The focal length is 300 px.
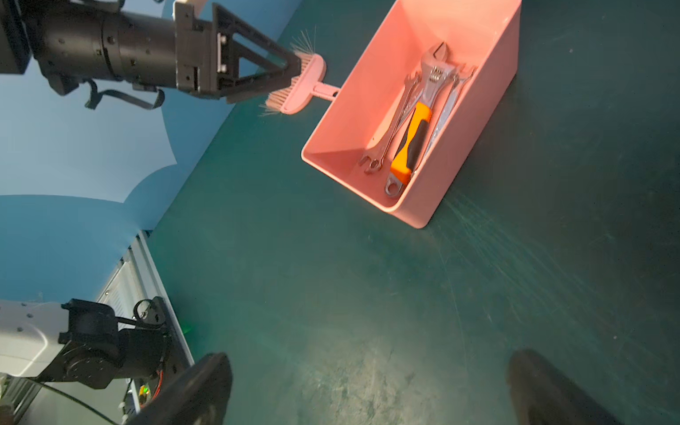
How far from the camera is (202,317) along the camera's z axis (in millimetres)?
492

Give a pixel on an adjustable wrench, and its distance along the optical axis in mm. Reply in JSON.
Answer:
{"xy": [413, 141], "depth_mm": 355}

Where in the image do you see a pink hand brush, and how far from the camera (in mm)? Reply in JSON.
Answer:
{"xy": [300, 91], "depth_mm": 557}

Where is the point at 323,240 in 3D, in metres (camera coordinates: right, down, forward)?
(-0.021, 0.035, 0.408)

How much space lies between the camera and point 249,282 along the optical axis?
1.508 ft

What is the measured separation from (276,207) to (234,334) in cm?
18.4

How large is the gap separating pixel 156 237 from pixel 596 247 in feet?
2.469

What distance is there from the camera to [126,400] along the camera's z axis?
1.659ft

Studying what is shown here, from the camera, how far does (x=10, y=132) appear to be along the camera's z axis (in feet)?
1.740

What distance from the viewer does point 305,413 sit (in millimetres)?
333

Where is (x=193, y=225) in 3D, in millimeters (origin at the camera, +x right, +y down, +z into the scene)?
(-286, 24, 609)

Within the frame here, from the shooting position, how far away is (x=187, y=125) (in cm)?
66.5

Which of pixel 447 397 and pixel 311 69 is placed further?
pixel 311 69

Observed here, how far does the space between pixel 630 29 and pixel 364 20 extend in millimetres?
395

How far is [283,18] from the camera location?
0.720 metres

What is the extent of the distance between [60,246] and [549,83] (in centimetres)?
87.1

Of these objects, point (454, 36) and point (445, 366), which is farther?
point (454, 36)

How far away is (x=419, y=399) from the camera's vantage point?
0.274 metres

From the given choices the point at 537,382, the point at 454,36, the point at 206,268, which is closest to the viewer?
the point at 537,382
